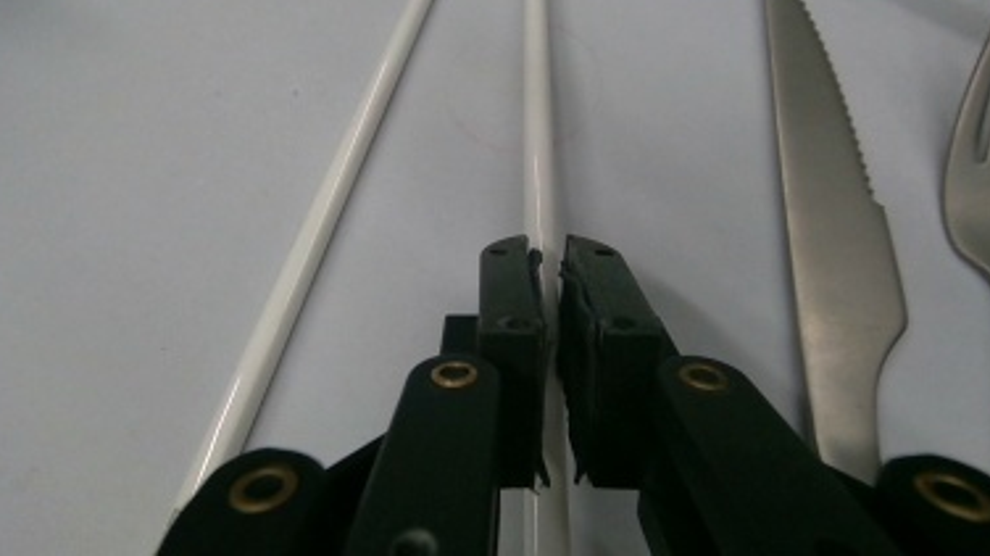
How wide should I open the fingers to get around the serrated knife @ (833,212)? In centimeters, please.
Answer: 1.9 centimeters
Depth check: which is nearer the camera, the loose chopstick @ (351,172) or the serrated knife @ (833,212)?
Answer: the serrated knife
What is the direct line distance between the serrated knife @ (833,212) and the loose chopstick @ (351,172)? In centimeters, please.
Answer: 11.0 centimeters
